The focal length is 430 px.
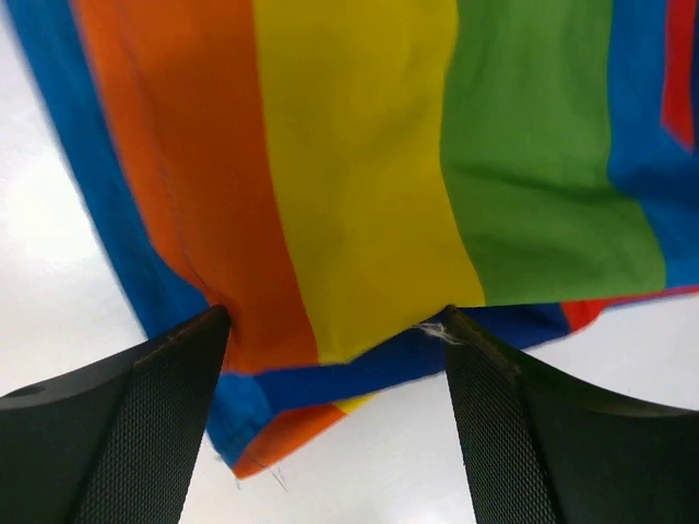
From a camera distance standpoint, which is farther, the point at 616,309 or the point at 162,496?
the point at 616,309

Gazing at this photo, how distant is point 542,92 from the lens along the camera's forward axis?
16.9 centimetres

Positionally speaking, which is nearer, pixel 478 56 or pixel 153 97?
pixel 153 97

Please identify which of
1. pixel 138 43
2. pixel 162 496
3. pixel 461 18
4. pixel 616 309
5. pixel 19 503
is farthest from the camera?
pixel 616 309

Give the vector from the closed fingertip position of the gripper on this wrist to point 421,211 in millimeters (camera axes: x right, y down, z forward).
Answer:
(33, -38, 15)

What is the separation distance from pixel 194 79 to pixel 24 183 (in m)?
0.070

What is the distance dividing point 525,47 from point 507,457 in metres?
0.149

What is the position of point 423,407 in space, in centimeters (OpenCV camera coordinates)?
(4.0, 7.7, 23.1)

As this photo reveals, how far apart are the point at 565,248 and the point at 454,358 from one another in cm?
7.6

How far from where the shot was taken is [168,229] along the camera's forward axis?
151 millimetres

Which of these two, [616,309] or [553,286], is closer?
[553,286]

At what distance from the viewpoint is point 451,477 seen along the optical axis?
261 mm

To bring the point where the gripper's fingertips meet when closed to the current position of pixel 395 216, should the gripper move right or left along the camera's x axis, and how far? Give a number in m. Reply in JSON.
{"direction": "right", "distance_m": 0.023}

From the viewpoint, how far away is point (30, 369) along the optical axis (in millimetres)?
171

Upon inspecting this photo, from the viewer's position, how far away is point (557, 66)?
0.168m

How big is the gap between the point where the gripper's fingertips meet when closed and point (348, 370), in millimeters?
31

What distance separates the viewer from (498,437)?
92 millimetres

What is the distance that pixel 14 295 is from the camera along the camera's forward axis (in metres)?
0.158

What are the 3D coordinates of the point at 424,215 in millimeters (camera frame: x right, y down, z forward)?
(29, -19, 164)

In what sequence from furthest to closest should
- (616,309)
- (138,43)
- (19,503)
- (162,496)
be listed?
1. (616,309)
2. (138,43)
3. (162,496)
4. (19,503)

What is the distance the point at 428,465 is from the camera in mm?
252

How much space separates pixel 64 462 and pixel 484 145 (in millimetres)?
160

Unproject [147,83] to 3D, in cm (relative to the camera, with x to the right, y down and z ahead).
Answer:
(-6.3, -5.7, 13.3)

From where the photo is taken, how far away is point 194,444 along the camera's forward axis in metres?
0.119

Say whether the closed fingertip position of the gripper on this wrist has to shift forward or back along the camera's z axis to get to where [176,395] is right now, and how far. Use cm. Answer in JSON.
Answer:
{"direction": "back", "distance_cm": 4.4}

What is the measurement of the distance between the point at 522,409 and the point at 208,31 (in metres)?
0.134

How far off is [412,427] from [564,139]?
0.162 meters
